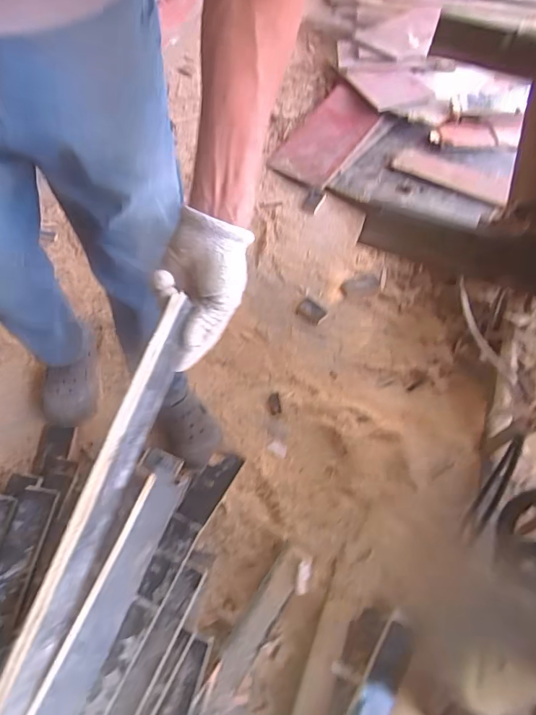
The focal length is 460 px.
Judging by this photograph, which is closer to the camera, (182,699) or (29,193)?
(29,193)

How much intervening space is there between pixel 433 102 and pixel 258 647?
5.983ft

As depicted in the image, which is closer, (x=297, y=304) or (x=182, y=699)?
(x=182, y=699)

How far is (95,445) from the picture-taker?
1115mm

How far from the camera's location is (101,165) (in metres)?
0.549

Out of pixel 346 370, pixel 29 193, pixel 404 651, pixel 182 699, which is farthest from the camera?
pixel 346 370

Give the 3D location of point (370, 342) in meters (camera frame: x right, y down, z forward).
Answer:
(0.293, -0.042, 1.324)

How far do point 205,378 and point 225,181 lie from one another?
0.828 metres

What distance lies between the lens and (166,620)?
772mm

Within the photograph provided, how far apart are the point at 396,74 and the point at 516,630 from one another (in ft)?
6.100

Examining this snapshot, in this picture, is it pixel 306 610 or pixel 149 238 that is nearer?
pixel 149 238

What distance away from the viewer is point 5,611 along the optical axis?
0.822 m

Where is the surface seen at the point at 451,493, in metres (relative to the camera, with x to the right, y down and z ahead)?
(0.390, 0.290, 0.984)

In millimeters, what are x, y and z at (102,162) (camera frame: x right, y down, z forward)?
(-195, -231, 546)

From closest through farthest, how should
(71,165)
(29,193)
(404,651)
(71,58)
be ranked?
(71,58) → (71,165) → (29,193) → (404,651)

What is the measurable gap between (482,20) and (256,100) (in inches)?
87.47

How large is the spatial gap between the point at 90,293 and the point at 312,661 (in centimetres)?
107.2

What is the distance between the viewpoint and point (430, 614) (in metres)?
0.886

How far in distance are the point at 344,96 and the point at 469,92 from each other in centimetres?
46.2

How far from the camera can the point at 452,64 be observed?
182.5 centimetres

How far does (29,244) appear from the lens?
26.91 inches

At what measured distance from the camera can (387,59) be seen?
1.828m

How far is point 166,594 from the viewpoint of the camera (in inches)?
30.80
